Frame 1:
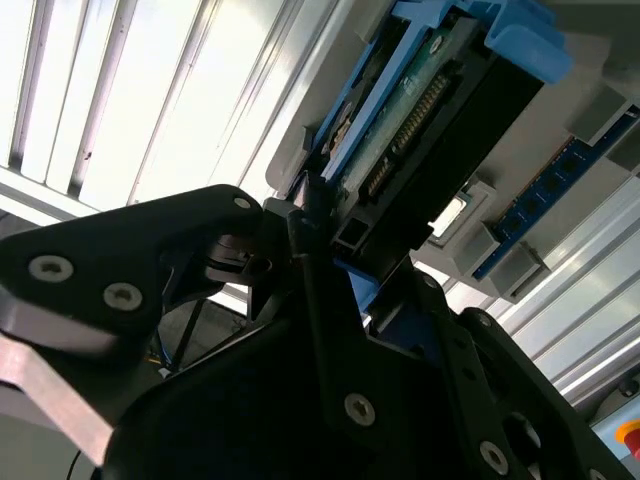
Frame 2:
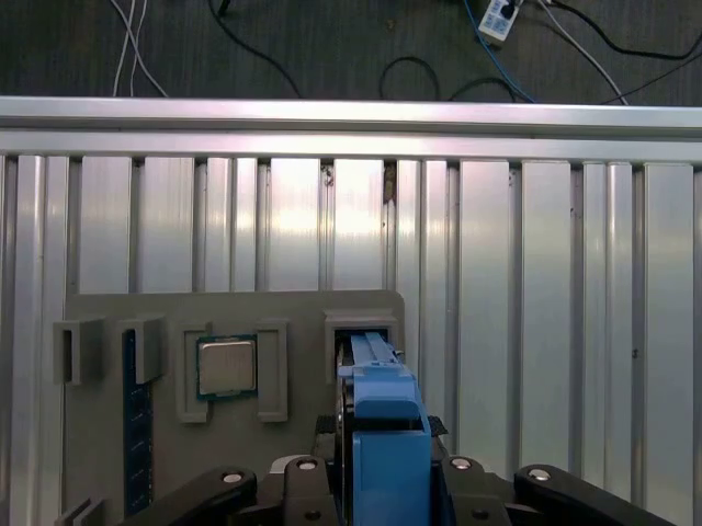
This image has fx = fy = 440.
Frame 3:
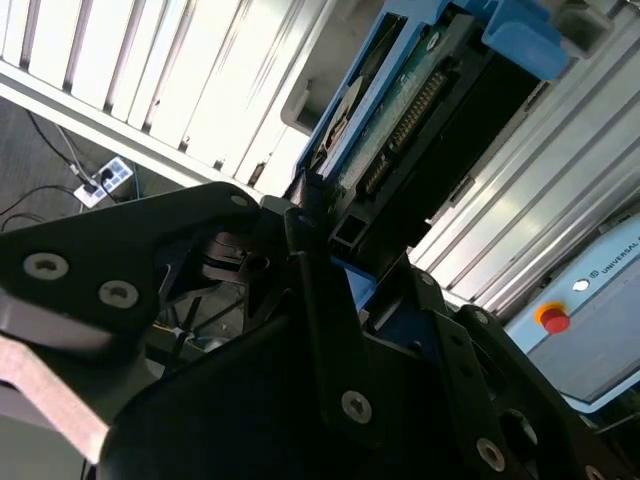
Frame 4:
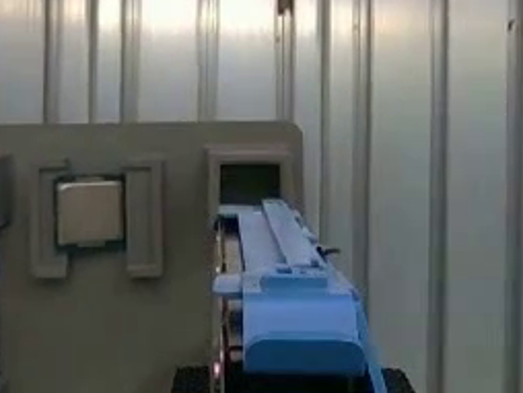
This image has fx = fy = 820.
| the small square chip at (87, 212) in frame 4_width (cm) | 3 |
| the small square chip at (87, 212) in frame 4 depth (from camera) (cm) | 40 |
